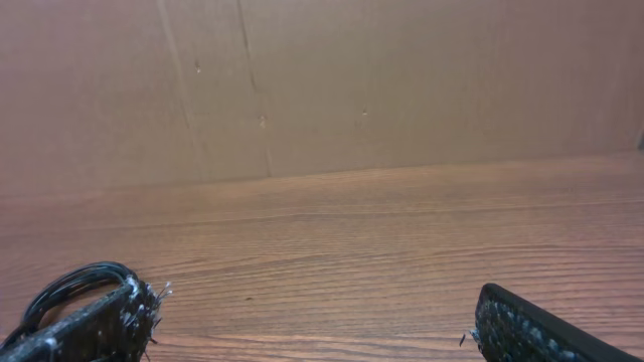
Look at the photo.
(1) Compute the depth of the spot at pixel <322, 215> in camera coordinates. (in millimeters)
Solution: 502 millimeters
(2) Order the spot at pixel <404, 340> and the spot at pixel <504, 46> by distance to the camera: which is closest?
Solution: The spot at pixel <404, 340>
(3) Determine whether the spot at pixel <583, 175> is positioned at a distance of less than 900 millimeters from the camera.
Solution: Yes
